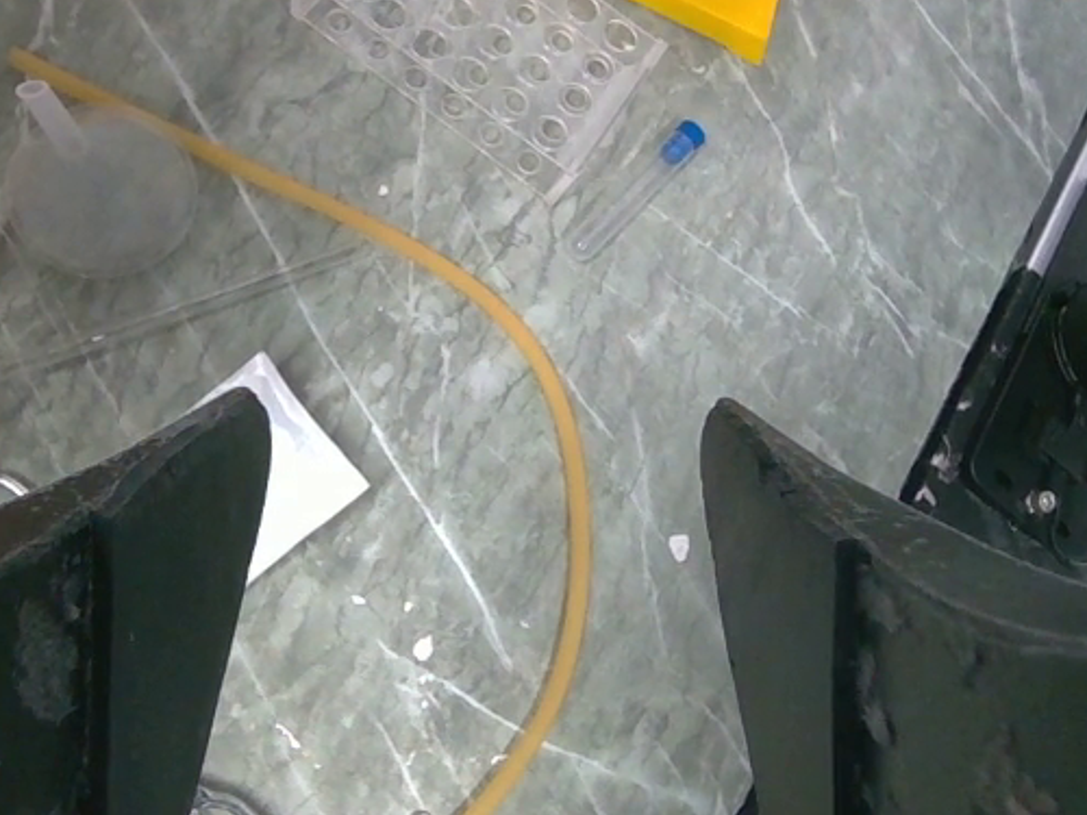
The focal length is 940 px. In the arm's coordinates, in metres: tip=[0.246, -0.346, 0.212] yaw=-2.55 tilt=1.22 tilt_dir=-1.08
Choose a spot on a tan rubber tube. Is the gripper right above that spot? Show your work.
Tan rubber tube: pixel (572, 640)
Going straight down, the gripper lands at: (341, 521)
Offset right in the picture ≈ 0.086 m
Offset up in the picture ≈ -0.039 m
Picture right, in the arm's axes = (cos(yaw), sin(yaw)) = (cos(-2.55), sin(-2.55)) = (-0.830, -0.558)
Picture up, in the arm's axes = (-sin(yaw), cos(yaw)) = (0.558, -0.830)
Move = offset right * picture right + offset up * picture up = 0.086 * (-0.830, -0.558) + (-0.039) * (0.558, -0.830) = (-0.093, -0.016) m
Goal = tip + move = (0.246, -0.346) + (-0.093, -0.016) = (0.153, -0.362) m
Length of the move = sqrt((-0.093)^2 + (-0.016)^2) = 0.094 m
Lined up (within 0.02 m)? 0.094 >= 0.02, so no
